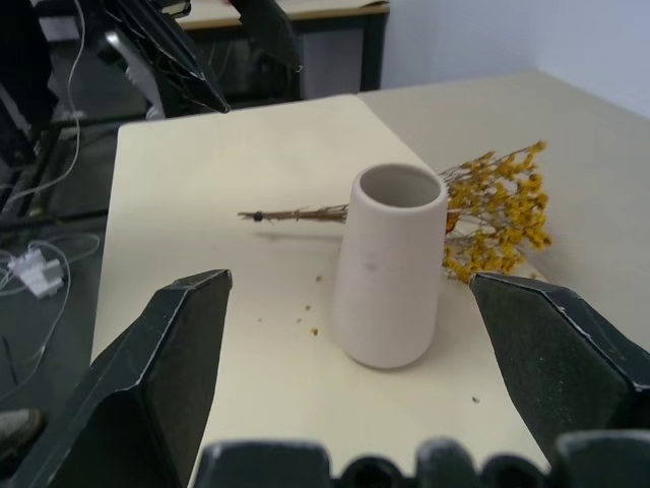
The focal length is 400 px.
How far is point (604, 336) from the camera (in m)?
0.065
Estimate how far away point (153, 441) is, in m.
0.061
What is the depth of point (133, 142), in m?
0.596
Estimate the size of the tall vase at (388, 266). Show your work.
Real size ~ 14.9 cm
Endpoints: (378, 367), (400, 165)
Size in pixels = sqrt((400 - 378)**2 + (367 - 165)**2) = 203 px
